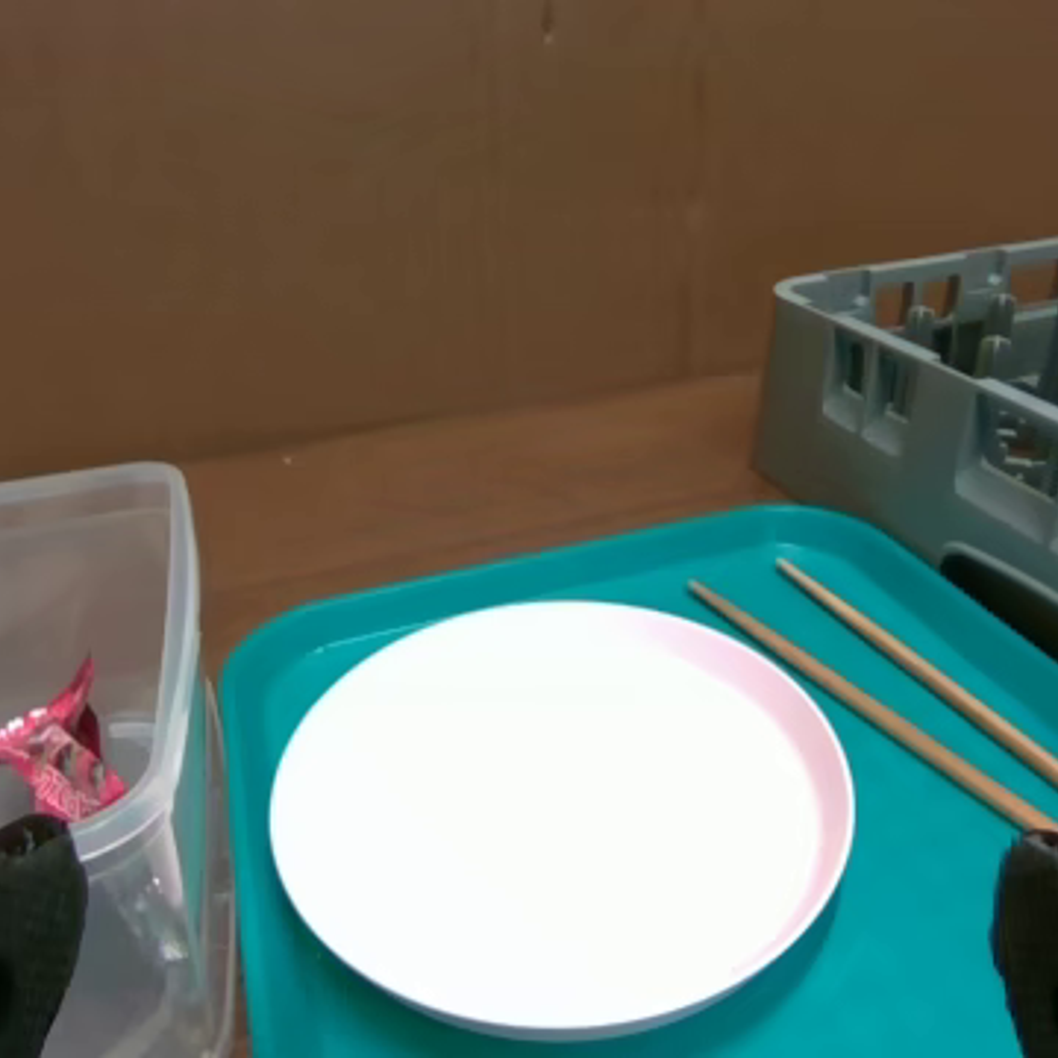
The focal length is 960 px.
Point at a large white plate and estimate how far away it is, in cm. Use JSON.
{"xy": [562, 789], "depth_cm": 32.4}
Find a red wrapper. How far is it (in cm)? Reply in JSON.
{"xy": [48, 745], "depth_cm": 29.0}
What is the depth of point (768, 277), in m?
0.65
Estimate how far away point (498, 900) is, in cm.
28.5
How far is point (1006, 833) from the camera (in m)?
0.30
